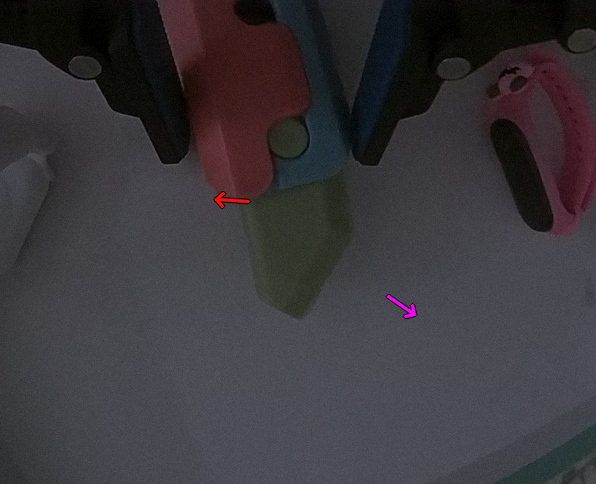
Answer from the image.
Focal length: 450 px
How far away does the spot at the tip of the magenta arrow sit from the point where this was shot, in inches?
approx. 6.1 inches
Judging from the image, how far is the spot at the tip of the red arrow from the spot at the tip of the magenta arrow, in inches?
approx. 3.1 inches
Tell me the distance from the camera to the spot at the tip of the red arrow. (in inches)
approx. 5.3 inches
